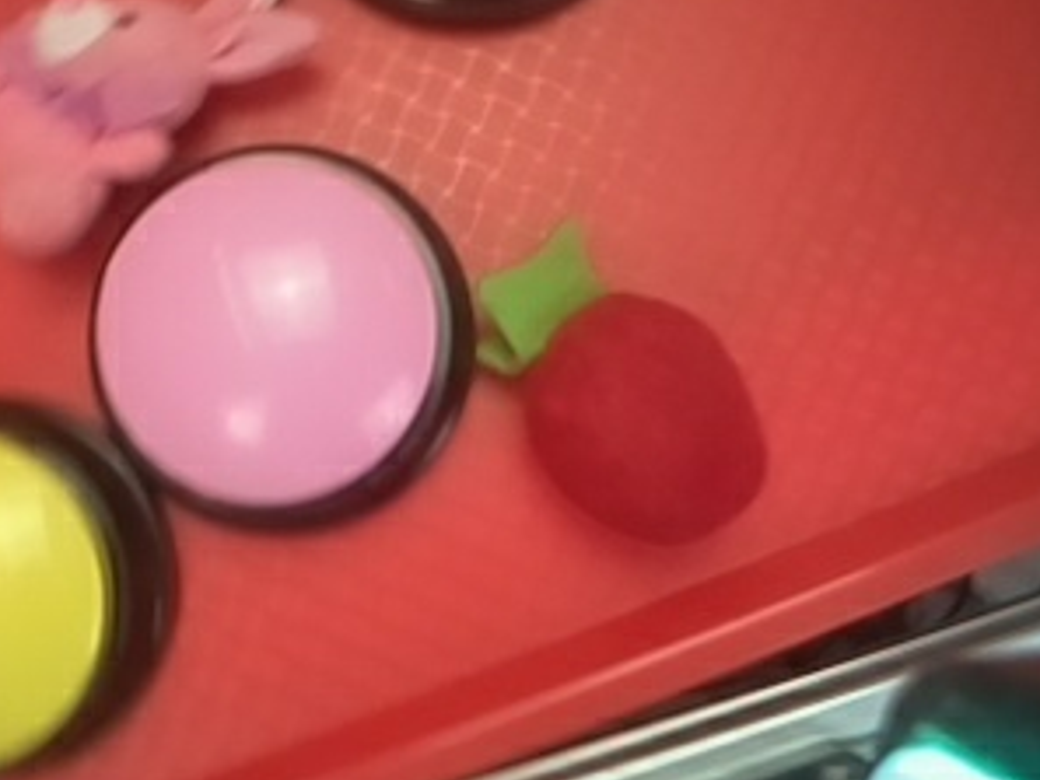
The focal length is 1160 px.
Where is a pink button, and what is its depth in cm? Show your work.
Location: (267, 330)
Endpoints: (276, 148), (276, 526)
Size in pixels = 526 - 148 = 378 px
True size ~ 7.9 cm
Distance = focal length * true size / size in pixels = 1160 * 7.9 / 378 = 24.2 cm
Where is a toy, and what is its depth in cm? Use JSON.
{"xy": [75, 96], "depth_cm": 24.1}
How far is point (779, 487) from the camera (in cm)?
26.5
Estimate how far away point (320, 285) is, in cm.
23.6
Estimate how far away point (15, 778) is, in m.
0.25
